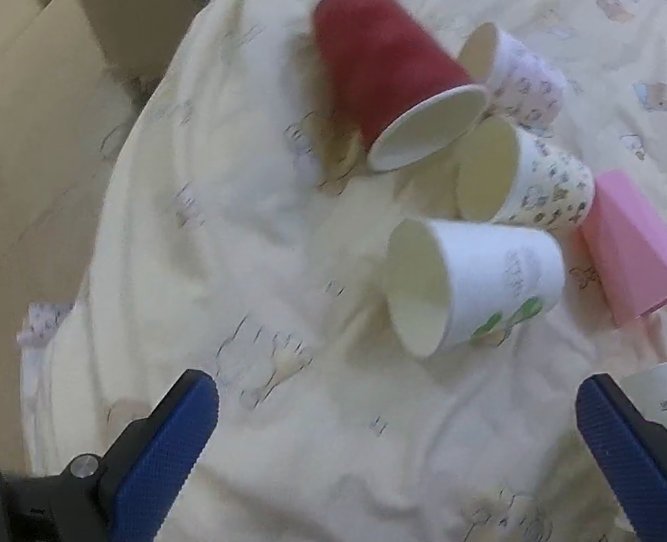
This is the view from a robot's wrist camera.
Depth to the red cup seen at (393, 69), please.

22.1 centimetres

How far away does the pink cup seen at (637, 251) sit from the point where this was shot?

20.8 centimetres

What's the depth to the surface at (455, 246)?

18.1 centimetres

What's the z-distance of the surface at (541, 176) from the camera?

21.2 centimetres

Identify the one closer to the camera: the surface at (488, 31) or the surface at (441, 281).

The surface at (441, 281)

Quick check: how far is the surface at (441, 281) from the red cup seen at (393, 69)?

12.7 centimetres

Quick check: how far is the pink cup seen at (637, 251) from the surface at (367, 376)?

17.9 centimetres

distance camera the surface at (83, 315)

23.2 centimetres

